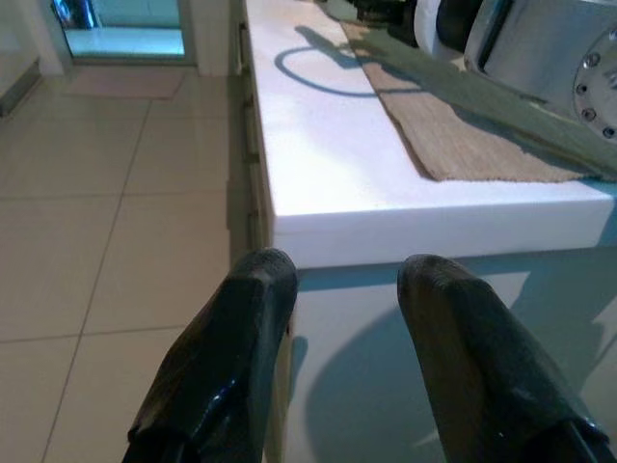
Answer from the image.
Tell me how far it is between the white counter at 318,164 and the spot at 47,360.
96.1cm
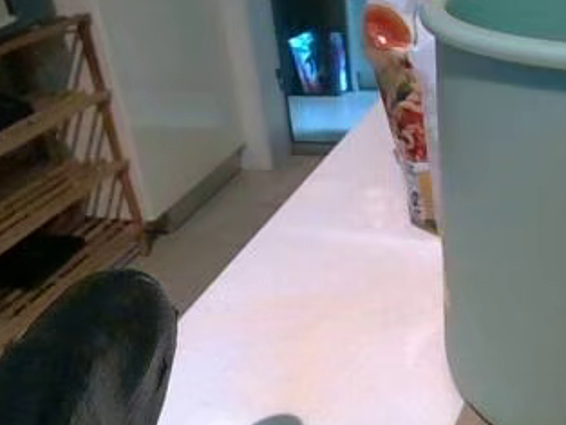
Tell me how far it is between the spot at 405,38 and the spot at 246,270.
7.9cm
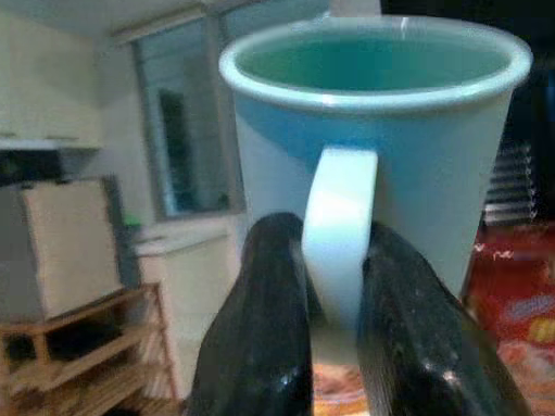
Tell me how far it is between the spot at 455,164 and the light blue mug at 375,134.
2.3cm
